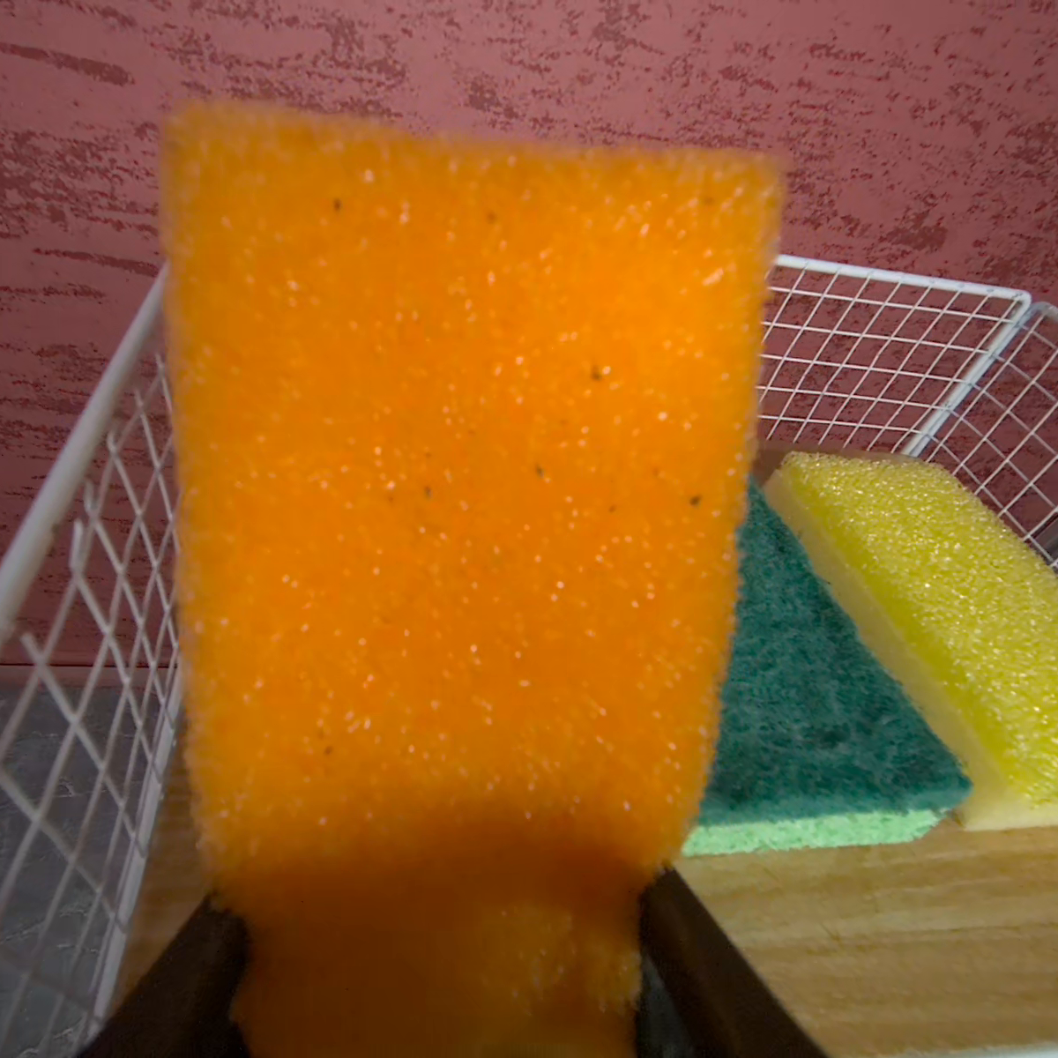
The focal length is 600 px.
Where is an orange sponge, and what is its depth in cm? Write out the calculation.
Pixel: (450, 477)
Endpoints: (176, 572), (733, 628)
Apparent size = √((733 − 176)² + (628 − 572)²) = 560 px
Physical size ≈ 6.6 cm
Depth = focal length × physical size / apparent size = 600 × 6.6 / 560 = 7.1 cm
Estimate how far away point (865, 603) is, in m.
0.173
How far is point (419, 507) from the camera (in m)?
0.066
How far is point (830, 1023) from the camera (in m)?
0.113
